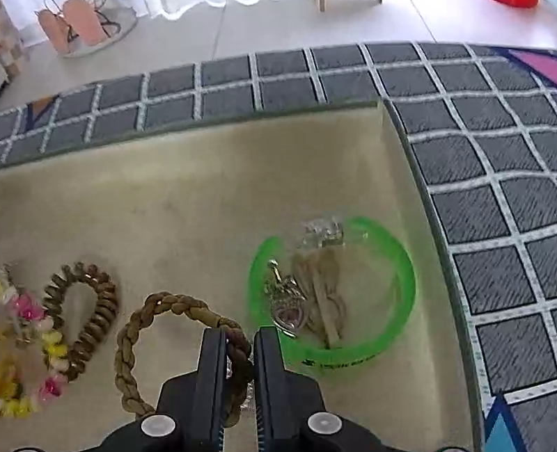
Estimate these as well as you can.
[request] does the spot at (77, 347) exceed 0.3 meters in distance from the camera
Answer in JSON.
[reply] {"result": false}
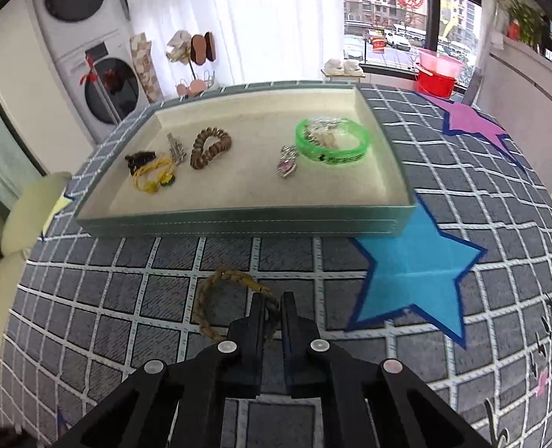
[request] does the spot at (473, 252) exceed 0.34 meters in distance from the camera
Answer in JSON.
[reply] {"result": false}
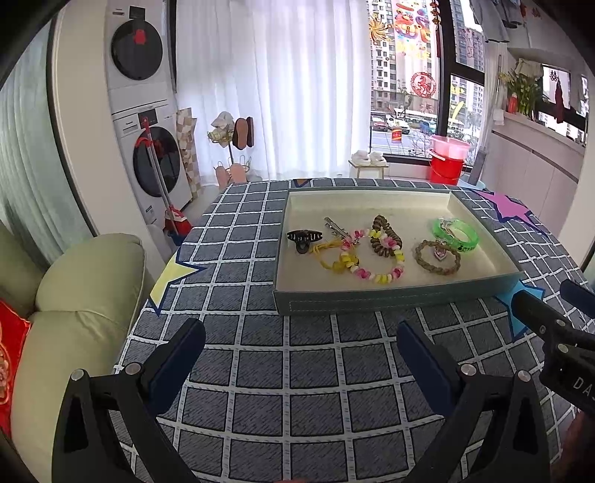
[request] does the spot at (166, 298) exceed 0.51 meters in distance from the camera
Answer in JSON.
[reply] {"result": false}
